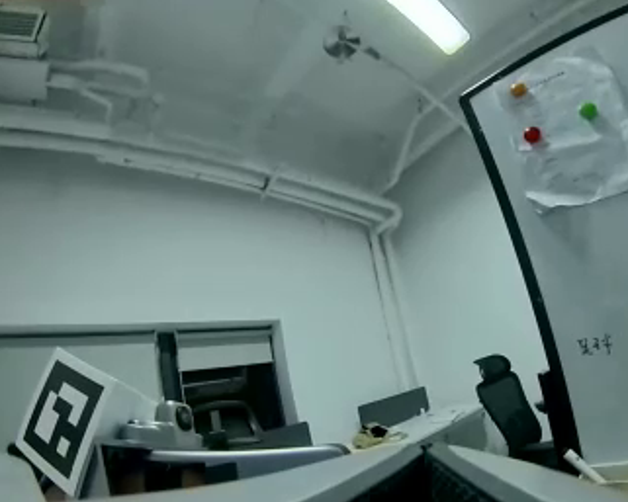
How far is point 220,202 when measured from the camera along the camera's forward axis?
2594mm

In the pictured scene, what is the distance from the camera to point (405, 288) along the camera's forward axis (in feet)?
9.78

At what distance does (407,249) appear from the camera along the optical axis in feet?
9.98

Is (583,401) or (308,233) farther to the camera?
(308,233)

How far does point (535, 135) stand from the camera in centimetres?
40.1

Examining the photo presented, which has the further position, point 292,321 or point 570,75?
point 292,321

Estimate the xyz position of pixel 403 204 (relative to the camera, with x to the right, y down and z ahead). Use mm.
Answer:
(960, -541, 3200)

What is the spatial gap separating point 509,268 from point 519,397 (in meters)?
1.11

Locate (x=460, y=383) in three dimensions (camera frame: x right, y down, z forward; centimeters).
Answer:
(127.1, 121.1, 226.0)

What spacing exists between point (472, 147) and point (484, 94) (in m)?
2.48

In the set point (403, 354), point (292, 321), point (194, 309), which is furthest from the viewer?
point (403, 354)

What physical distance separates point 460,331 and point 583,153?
7.867ft

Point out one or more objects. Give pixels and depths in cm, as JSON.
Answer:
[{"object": "pinned sheet", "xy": [578, 131], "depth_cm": 34.1}]

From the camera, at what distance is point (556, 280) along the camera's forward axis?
34.0 centimetres

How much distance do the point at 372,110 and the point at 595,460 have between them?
10.113 ft

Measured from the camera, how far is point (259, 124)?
9.344ft

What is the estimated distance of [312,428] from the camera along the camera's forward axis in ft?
6.68

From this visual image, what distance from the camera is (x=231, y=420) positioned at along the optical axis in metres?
1.12
